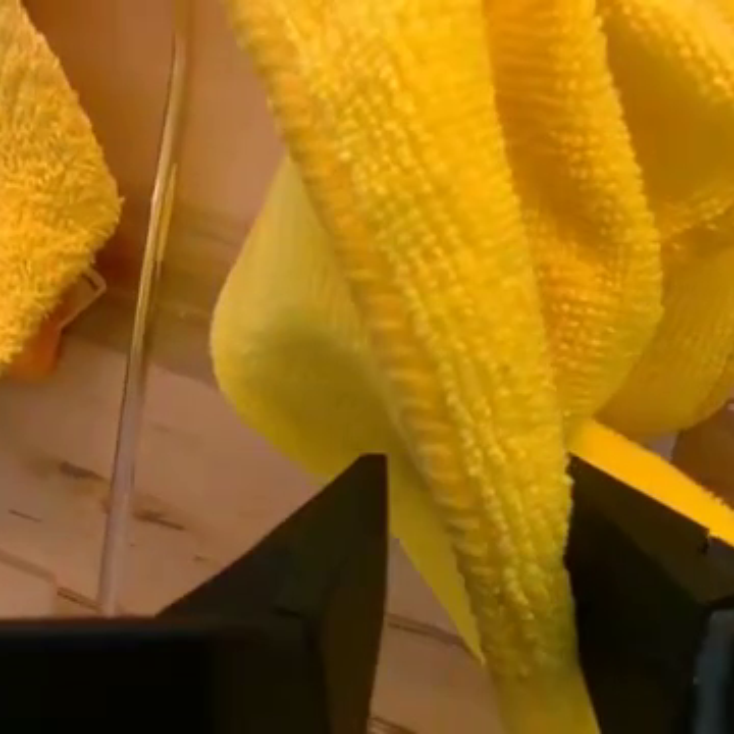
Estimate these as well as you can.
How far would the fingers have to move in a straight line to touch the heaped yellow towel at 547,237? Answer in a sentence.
Distance from the claw tips to the heaped yellow towel at 547,237 is estimated at 1.7 inches.
